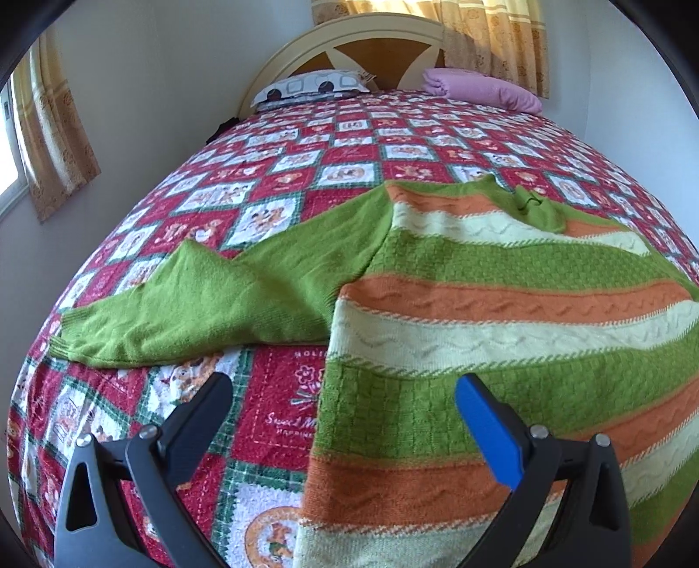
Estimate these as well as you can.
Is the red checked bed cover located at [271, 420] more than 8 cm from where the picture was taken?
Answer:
yes
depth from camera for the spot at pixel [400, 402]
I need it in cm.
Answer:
13.2
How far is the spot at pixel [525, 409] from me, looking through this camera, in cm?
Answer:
11.0
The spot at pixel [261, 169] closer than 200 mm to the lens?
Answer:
no
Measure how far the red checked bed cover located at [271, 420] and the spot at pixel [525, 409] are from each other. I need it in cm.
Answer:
14.4
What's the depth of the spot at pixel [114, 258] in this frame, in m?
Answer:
0.305
